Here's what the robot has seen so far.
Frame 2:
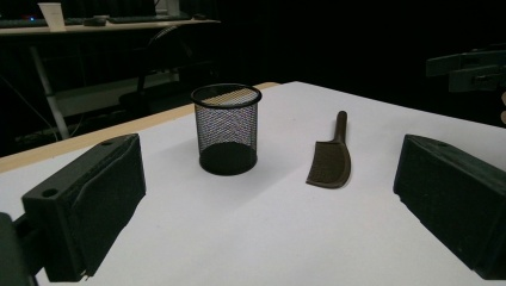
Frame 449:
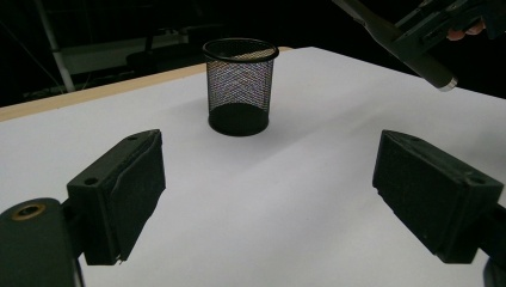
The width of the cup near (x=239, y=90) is 7.6 cm.
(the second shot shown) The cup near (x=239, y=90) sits 29.4 cm from the camera.
